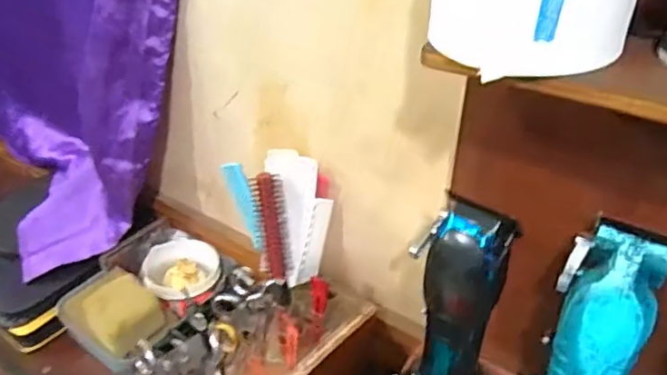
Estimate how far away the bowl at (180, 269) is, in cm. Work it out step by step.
Endpoints: (139, 270), (221, 270)
True span ~ 9.6 cm
Span in the image = 221 - 139 = 82 px
Focal length ~ 580 px
Depth = focal length * true span / span in the image = 580 * 9.6 / 82 = 67.9 cm
